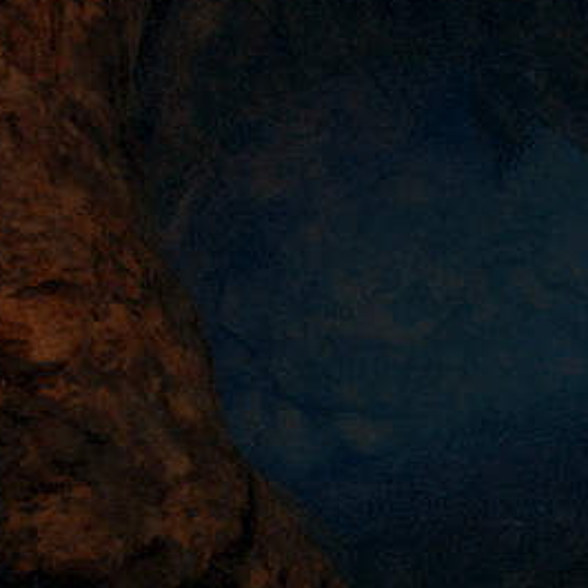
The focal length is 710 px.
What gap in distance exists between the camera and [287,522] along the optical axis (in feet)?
9.33

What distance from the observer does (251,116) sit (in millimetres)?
7532

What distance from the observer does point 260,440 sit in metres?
11.4

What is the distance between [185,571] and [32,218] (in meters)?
1.30

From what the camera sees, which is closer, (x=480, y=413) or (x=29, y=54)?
(x=29, y=54)

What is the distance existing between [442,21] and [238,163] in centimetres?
298

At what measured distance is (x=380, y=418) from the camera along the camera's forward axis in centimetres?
1154

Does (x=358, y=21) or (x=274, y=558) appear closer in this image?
(x=274, y=558)

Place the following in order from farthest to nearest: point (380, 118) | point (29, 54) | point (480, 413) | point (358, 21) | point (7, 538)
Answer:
1. point (480, 413)
2. point (380, 118)
3. point (358, 21)
4. point (29, 54)
5. point (7, 538)

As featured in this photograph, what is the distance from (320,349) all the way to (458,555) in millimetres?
6325

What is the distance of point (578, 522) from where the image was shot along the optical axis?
5658 mm

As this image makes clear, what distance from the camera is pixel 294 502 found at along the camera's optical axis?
5.96 m

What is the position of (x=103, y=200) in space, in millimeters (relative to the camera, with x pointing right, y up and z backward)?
(-746, 379, -2803)

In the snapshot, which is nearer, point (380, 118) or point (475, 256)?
point (380, 118)

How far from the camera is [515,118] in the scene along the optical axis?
7.36m

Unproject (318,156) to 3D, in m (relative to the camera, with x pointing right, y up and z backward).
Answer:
(0.36, 1.99, -9.93)

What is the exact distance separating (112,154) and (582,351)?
10902 mm

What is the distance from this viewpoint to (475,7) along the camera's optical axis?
697 cm

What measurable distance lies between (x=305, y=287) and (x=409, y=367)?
7.26 ft

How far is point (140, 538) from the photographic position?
93.5 inches

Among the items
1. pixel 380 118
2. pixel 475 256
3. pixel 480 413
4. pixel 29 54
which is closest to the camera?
pixel 29 54

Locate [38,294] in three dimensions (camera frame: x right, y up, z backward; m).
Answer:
(-0.87, 0.01, -2.47)

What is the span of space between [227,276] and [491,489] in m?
5.33
